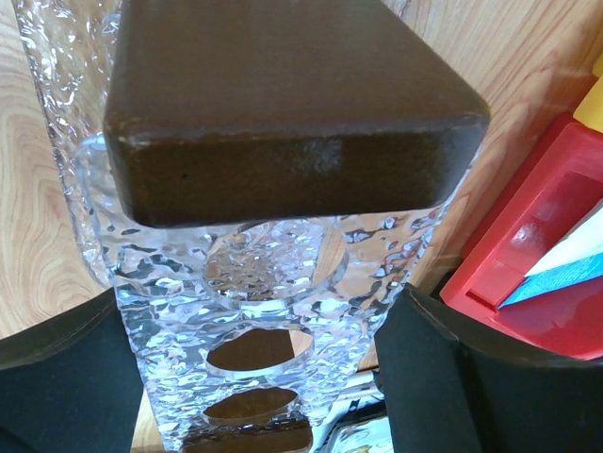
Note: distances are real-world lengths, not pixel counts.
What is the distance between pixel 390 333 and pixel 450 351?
3.6cm

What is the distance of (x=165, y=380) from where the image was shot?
0.388ft

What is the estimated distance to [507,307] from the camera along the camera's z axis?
24.4cm

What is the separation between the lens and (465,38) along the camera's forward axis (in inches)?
6.10

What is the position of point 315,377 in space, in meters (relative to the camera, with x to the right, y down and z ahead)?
(0.004, 0.052, 0.140)

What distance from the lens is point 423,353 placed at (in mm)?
91

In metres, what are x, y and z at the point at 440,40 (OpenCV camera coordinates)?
(0.050, -0.068, 0.152)

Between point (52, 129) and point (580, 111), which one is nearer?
point (52, 129)

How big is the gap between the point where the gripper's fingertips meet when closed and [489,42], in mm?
127

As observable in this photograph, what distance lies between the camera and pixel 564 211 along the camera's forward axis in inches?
7.10

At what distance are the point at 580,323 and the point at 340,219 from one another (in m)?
0.24

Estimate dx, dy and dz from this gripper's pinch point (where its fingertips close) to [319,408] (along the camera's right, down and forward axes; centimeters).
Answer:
(2.8, 5.7, 1.9)

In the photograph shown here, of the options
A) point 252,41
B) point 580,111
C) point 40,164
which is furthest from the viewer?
point 580,111

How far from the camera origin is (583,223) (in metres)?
0.17

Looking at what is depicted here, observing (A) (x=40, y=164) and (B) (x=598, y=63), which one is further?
(B) (x=598, y=63)

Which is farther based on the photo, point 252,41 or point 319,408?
point 319,408

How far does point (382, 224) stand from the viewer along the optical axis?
0.259ft

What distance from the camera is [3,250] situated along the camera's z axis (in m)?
0.15

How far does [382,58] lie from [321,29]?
0.01 m

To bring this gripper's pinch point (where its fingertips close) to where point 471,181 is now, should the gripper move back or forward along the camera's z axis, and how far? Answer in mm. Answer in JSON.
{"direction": "forward", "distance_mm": 73}

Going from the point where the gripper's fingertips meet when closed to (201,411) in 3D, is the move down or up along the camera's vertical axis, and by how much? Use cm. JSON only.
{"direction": "down", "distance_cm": 4.9}

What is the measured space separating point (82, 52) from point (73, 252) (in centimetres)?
9.1

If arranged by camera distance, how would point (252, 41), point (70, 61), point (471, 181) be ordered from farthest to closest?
1. point (471, 181)
2. point (70, 61)
3. point (252, 41)

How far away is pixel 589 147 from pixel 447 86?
13.8cm

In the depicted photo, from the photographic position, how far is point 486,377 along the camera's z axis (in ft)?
0.22

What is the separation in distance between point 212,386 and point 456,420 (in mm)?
79

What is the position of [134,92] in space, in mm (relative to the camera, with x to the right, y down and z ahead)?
(-23, -18, 52)
